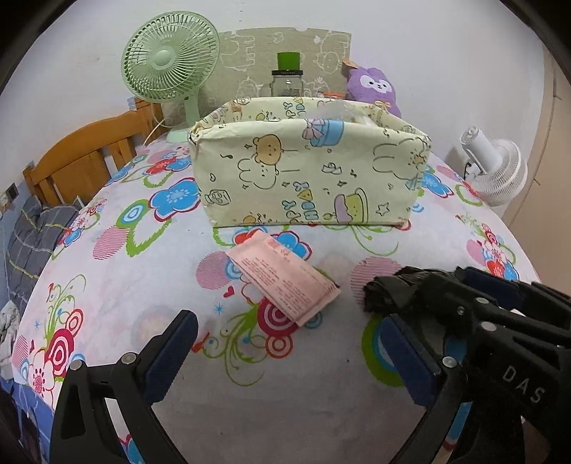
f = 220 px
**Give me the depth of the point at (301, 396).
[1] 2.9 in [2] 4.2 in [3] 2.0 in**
2

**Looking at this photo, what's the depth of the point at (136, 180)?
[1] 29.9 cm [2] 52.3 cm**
1

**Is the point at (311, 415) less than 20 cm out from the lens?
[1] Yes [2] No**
1

